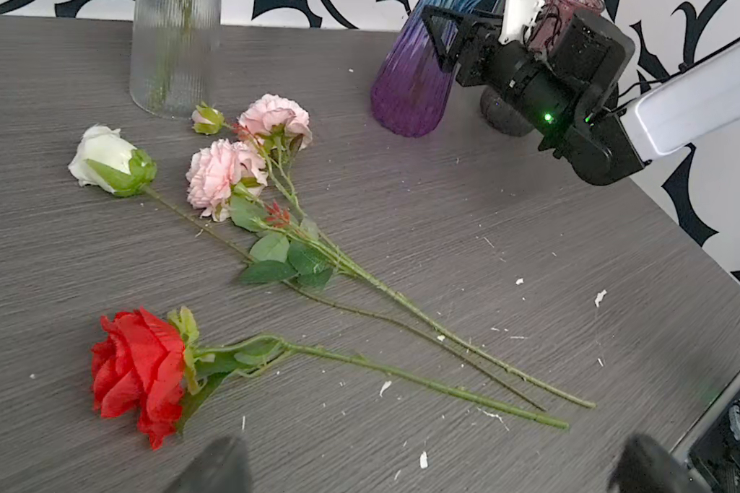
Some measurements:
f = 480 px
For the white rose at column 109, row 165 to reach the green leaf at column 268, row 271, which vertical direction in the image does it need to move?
down
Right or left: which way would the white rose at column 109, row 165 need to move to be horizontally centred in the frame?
right
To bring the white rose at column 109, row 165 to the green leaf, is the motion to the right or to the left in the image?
right
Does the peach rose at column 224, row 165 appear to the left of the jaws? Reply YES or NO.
YES
